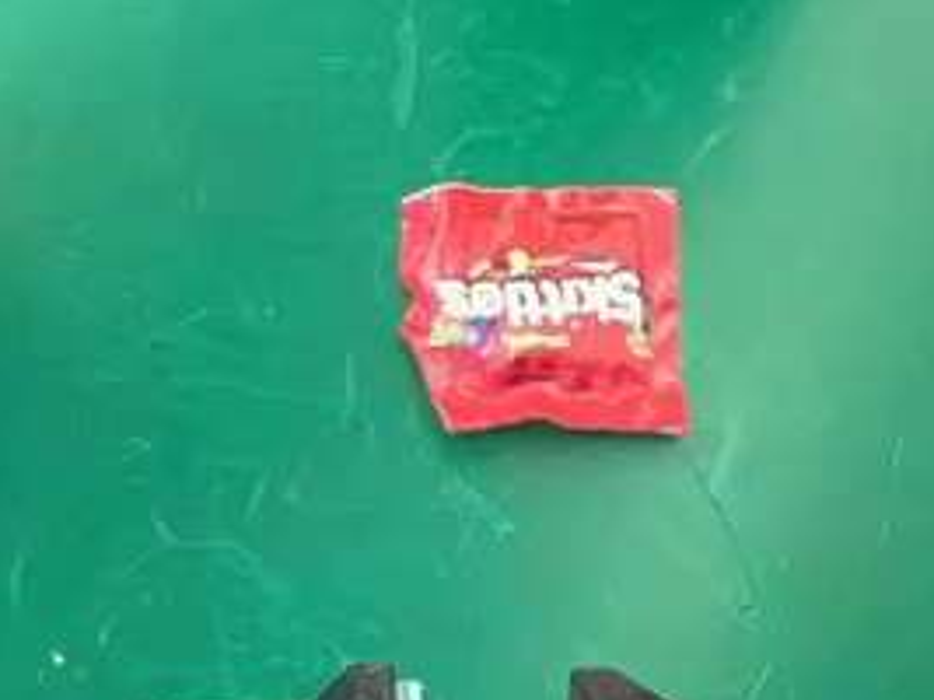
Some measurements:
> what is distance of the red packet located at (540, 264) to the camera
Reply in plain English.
Close to 317 mm.
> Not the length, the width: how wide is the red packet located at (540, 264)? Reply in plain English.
Around 75 mm, I'd say.
